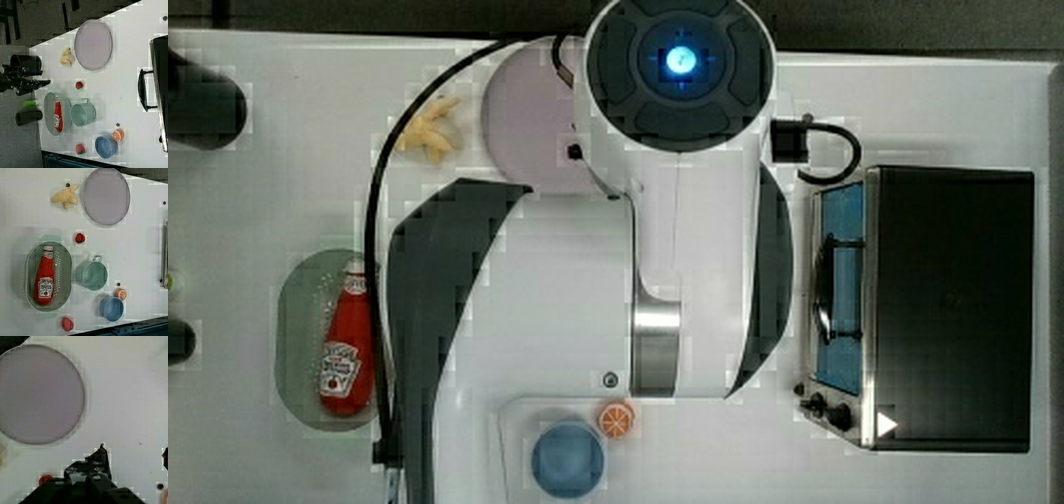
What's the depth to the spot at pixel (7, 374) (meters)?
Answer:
0.527 metres
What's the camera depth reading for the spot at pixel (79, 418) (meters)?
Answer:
0.554 metres
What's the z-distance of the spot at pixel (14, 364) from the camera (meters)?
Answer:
0.525 metres
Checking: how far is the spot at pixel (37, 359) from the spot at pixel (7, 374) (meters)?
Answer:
0.080 metres
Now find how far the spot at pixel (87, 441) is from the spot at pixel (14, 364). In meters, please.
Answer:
0.259 metres
